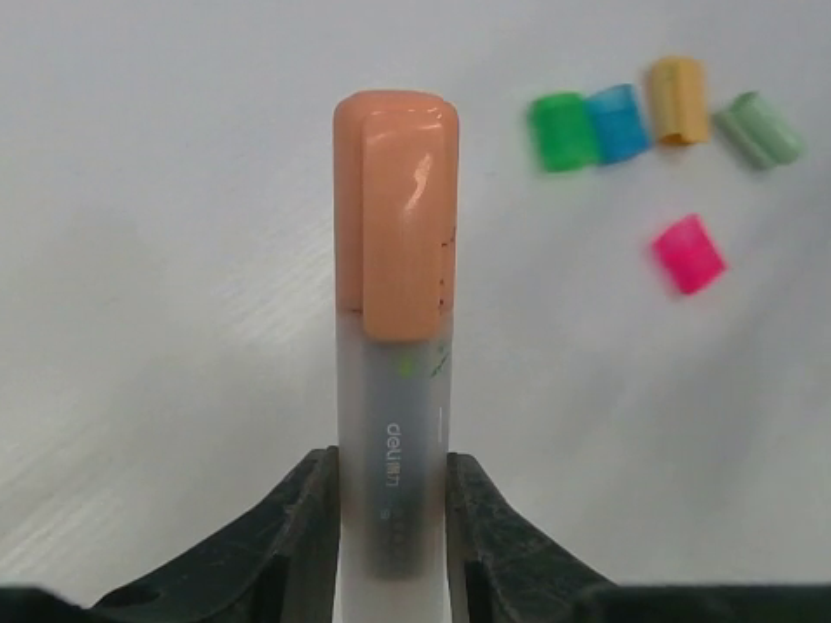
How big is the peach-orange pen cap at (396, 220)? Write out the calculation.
Physical span ≈ 4.4 cm
Edge pixels: (396, 91), (396, 340)
Span in pixels = 340 - 91 = 249 px
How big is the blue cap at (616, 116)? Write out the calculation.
Physical span ≈ 3.3 cm
Edge pixels: (608, 89), (629, 159)
Span in pixels = sqrt((629 - 608)^2 + (159 - 89)^2) = 73 px
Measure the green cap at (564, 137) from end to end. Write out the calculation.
Physical span ≈ 3.3 cm
Edge pixels: (552, 94), (573, 169)
Span in pixels = sqrt((573 - 552)^2 + (169 - 94)^2) = 78 px
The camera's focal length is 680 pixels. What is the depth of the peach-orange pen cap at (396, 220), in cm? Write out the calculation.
Distance = focal length * physical span / span in pixels = 680 * 4.4 / 249 = 12.0 cm
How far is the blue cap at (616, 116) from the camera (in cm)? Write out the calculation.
Distance = focal length * physical span / span in pixels = 680 * 3.3 / 73 = 30.7 cm
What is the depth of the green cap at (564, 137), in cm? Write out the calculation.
Distance = focal length * physical span / span in pixels = 680 * 3.3 / 78 = 28.8 cm
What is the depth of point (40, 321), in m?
0.23
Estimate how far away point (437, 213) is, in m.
0.12
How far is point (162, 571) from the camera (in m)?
0.08
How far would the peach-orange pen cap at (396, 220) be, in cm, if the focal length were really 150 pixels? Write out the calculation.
Distance = focal length * physical span / span in pixels = 150 * 4.4 / 249 = 2.7 cm
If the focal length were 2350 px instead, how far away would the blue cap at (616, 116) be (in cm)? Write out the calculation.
Distance = focal length * physical span / span in pixels = 2350 * 3.3 / 73 = 106.2 cm
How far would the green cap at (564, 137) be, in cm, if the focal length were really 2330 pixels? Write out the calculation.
Distance = focal length * physical span / span in pixels = 2330 * 3.3 / 78 = 98.6 cm
